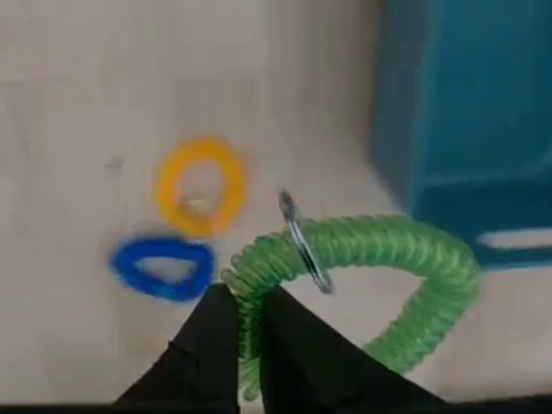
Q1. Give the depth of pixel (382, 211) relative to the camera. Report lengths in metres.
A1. Its depth is about 0.288 m.

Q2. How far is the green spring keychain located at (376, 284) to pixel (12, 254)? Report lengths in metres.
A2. My estimate is 0.210 m.

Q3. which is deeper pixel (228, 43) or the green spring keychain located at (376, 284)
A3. I think the green spring keychain located at (376, 284).

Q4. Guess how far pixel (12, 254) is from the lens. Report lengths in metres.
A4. 0.248 m from the camera.

